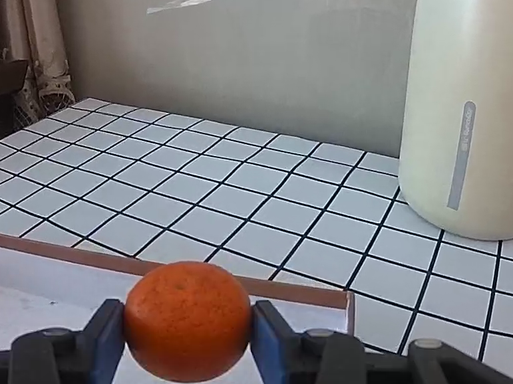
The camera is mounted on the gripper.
the white tiled table at [200, 181] vs the orange tangerine at [187, 323] farther: white tiled table
the white tiled table at [200, 181] distance from the orange tangerine at [187, 323] (inches): 12.4
width across the orange tangerine at [187, 323] (inches): 1.3
